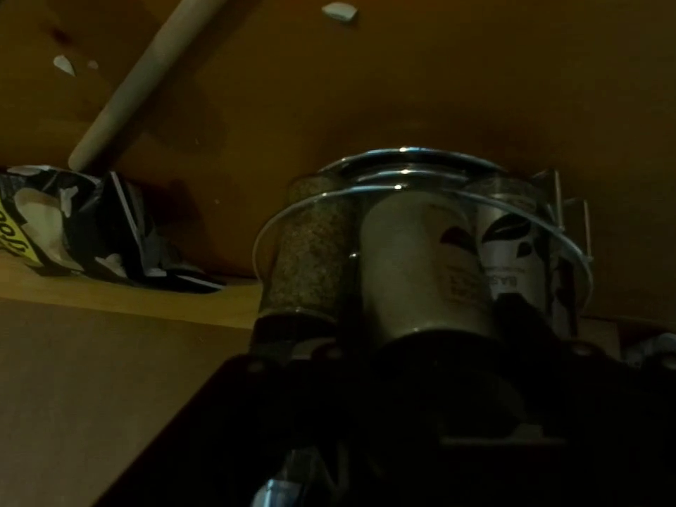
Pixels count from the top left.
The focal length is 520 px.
Query: Please tell me the depth of the held jar at [420, 267] as seen from the camera. No need to be exact. Use a full sentence.
Result: Relative to the camera, the held jar at [420, 267] sits at a depth of 16 centimetres.
Query: Quick one: the spot at pixel [72, 451] or the white-labelled jar at [511, 246], which is farther out from the camera? Use a full sentence.
Result: Depth comparison of the white-labelled jar at [511, 246] and the spot at pixel [72, 451]: the farther is the spot at pixel [72, 451].
Query: The spot at pixel [443, 224] nearer to the lens than the spot at pixel [324, 71]? Write 1 for yes and 0 for no.
Result: 1
Query: What is the depth value of the spot at pixel [111, 415]? No need to be exact. Use a full sentence.
Result: The distance between the camera and the spot at pixel [111, 415] comes out to 36 centimetres.
